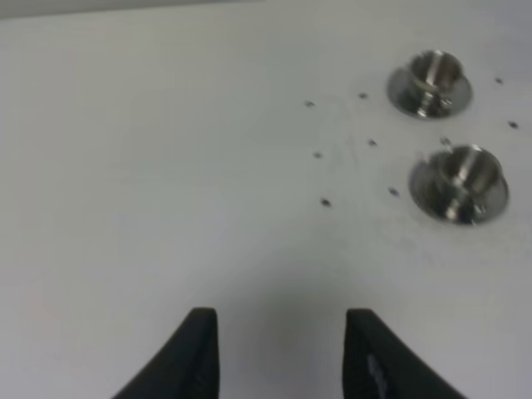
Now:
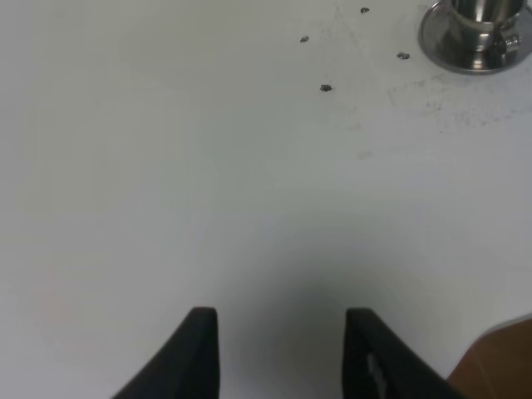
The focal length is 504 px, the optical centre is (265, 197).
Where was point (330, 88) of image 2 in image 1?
[328, 204]
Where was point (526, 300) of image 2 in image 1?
out of view
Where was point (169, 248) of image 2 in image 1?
[169, 310]
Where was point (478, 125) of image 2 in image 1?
[439, 269]
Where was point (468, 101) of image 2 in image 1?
[436, 246]
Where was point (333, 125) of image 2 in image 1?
[325, 236]
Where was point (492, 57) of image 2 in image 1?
[462, 214]
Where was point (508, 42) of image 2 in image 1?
[477, 208]
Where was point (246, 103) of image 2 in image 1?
[258, 198]
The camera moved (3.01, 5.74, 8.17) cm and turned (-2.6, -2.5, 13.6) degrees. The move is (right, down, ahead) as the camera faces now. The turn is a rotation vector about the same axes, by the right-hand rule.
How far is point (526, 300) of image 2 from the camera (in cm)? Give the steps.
Same point in image 1: out of view, so can't triangulate
Depth: about 31.9 cm
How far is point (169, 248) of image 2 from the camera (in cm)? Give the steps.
Same point in image 1: (169, 310)
Lens distortion: small
With the camera's turn undone = (169, 310) rotated by (2.6, 2.5, -13.6) degrees = (218, 302)
Parallax in y = 302 - 248 = 54 px
Pixels from centre = 302 - 197 = 105 px
Depth = (focal length * move down - pixels from centre * move ahead) / parallax = (504 * 5.74 - 105 * 8.17) / 54 = (2892.96 - 857.85) / 54 = 2035.11 / 54 = 37.7 cm
